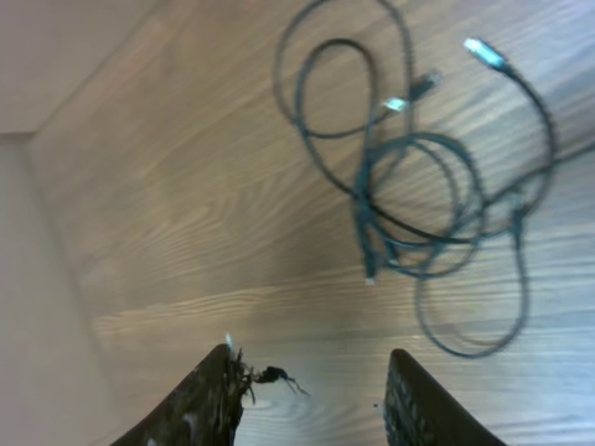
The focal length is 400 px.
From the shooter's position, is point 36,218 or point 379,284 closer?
point 379,284

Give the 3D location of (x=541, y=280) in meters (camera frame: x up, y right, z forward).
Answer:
(-0.047, 0.199, 0.317)

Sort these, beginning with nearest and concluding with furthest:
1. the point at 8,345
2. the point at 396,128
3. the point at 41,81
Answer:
the point at 396,128, the point at 41,81, the point at 8,345

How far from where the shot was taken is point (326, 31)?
0.38 meters

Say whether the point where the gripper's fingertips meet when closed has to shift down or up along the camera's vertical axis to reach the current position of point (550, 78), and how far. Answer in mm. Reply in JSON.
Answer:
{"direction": "up", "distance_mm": 140}

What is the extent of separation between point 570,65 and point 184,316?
0.58 meters

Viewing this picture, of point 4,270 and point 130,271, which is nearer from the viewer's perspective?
point 130,271

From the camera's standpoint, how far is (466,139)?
327 mm

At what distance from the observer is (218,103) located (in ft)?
1.60

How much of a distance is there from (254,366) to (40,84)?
531 mm

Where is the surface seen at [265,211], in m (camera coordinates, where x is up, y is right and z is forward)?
(0.014, -0.037, 0.482)

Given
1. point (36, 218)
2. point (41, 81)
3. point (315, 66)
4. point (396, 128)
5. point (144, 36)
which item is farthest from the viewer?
point (36, 218)

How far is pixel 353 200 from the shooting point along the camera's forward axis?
40.5cm

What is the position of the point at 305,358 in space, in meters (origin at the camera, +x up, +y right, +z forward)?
(-0.168, 0.011, 0.500)

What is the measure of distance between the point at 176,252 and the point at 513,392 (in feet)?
1.53

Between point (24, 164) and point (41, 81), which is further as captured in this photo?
point (24, 164)

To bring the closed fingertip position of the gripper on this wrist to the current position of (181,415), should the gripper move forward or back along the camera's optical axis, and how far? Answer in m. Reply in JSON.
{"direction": "back", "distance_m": 0.030}

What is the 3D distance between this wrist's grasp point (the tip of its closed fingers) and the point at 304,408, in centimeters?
47.4

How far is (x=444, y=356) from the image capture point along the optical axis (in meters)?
0.39

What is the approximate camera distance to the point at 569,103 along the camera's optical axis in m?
0.28

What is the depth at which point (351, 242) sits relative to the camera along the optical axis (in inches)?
16.51

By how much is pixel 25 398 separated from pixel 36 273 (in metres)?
0.23

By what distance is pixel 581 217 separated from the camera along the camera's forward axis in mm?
289

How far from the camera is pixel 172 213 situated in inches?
23.37

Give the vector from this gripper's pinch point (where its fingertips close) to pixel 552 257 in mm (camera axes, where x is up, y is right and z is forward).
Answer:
(7, 198, 213)

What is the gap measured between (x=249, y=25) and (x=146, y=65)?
7.56 inches

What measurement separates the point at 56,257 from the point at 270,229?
57.8 centimetres
